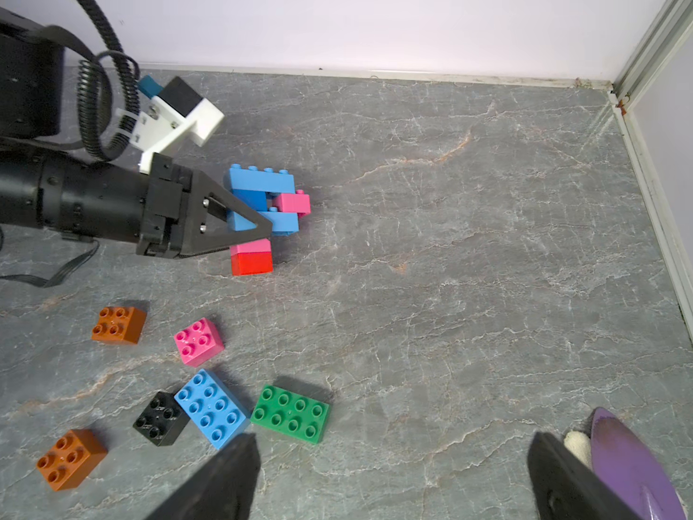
**Compute the norm of the vector from the black square @ x=161, y=418 to the pink square @ x=199, y=340.**
roughly 6.7 cm

**Could you tell me whether the black square @ x=161, y=418 would fit into a gap 2 cm wide? Yes or no?**
no

